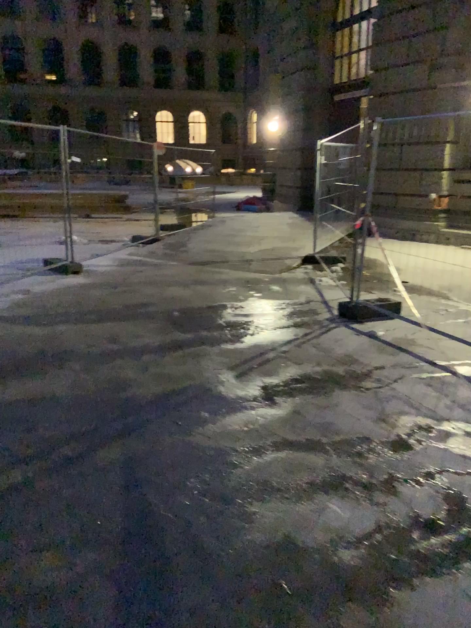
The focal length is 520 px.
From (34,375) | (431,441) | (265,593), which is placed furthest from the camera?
(34,375)

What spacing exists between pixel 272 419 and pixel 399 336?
2.10 meters

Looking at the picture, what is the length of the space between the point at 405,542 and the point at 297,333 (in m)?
2.72

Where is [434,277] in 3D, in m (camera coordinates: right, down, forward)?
(1.72, -0.26, 4.49)

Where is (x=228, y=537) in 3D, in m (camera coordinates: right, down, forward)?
(-0.03, 0.95, 2.15)

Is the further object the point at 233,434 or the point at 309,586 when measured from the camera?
the point at 233,434

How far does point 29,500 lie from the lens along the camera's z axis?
7.71 ft

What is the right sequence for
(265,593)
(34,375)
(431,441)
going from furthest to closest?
(34,375) > (431,441) > (265,593)

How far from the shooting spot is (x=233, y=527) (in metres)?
2.21

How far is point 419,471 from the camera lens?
2.67 metres

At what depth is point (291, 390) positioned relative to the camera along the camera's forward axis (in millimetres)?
3615

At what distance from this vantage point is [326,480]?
2.57 meters

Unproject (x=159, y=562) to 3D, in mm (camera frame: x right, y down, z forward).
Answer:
(-288, 977, 2002)

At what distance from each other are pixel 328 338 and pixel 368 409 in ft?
4.51

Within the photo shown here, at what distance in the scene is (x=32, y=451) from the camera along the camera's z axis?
108 inches

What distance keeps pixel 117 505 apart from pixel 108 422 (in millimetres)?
827

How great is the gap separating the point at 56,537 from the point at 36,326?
9.83 ft

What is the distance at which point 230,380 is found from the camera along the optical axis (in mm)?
3768

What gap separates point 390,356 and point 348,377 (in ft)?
2.08

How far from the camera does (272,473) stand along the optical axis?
2623mm

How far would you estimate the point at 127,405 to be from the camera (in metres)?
3.33
